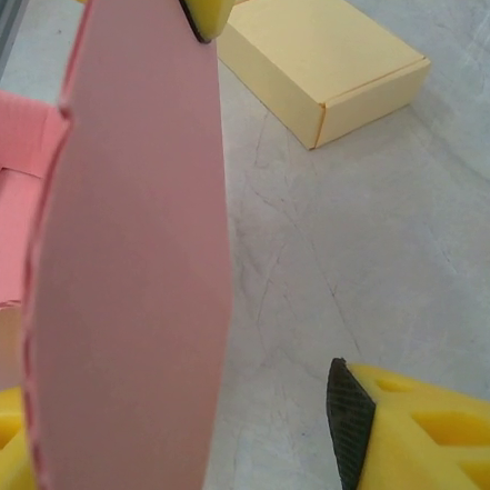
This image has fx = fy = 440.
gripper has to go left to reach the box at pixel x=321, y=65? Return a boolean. false
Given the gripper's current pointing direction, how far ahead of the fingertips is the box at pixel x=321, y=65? 277 millimetres ahead.
